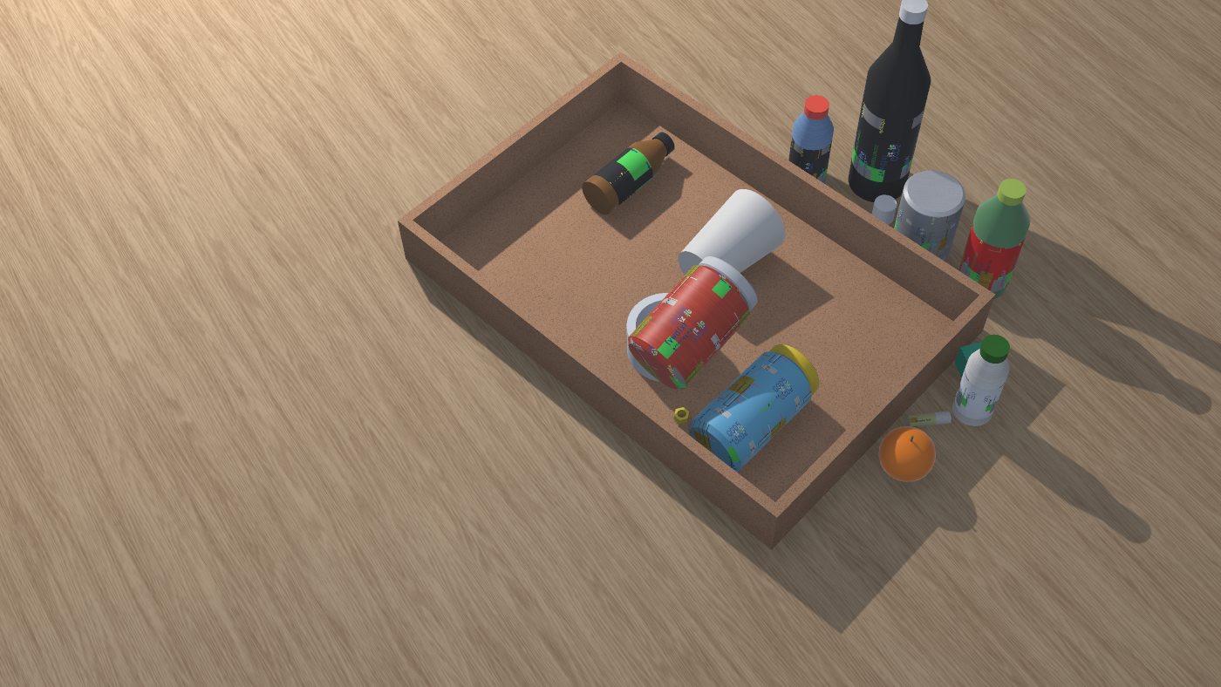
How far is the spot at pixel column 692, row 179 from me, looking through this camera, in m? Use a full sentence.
The distance between the camera and the spot at pixel column 692, row 179 comes out to 1.84 m.
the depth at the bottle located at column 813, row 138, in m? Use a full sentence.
The scene depth at the bottle located at column 813, row 138 is 1.74 m.
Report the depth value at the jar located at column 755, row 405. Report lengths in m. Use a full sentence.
The jar located at column 755, row 405 has a depth from the camera of 1.54 m.
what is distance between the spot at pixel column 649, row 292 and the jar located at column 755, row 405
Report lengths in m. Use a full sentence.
The Euclidean distance from the spot at pixel column 649, row 292 to the jar located at column 755, row 405 measures 0.25 m.
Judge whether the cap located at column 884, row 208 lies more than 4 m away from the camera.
no
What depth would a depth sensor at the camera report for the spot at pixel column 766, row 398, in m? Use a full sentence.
The spot at pixel column 766, row 398 is at a depth of 1.55 m.
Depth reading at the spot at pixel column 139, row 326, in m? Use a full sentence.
Seen from the camera, the spot at pixel column 139, row 326 lies at a depth of 1.72 m.
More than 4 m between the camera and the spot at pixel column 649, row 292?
no
